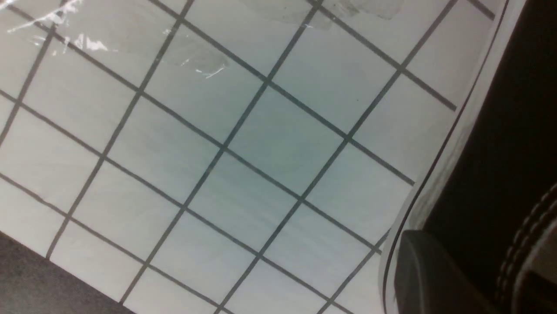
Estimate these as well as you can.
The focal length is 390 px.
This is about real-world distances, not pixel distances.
- direct distance the spot at pixel (407, 182)–the spot at pixel (284, 14): 4.0 inches
- closer one (the spot at pixel (284, 14), the spot at pixel (102, 238)): the spot at pixel (284, 14)
- the spot at pixel (167, 261) depth value: 8.6 inches
- the spot at pixel (256, 13) range from camera: 7.1 inches
- the spot at pixel (254, 146) range from camera: 7.8 inches
- the spot at pixel (357, 38) depth from viewpoint: 7.1 inches
- depth to the spot at pixel (407, 182): 7.8 inches
- true distance the spot at pixel (254, 146) to the spot at pixel (357, 38): 2.8 inches
